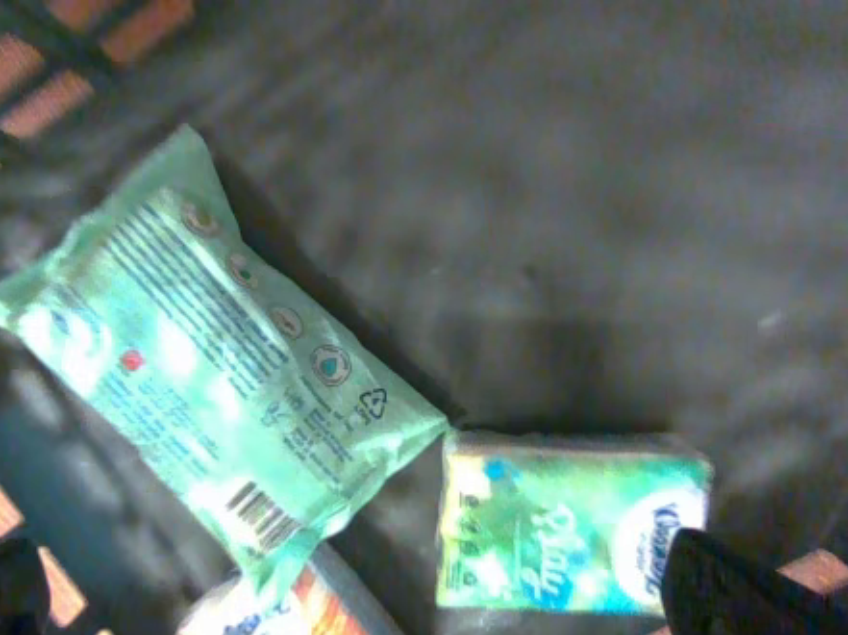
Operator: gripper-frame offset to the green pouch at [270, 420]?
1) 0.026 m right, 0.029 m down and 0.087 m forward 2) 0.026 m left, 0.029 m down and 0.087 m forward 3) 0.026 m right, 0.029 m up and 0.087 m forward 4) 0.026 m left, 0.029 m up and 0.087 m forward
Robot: 2
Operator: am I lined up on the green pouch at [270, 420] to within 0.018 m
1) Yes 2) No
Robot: 2
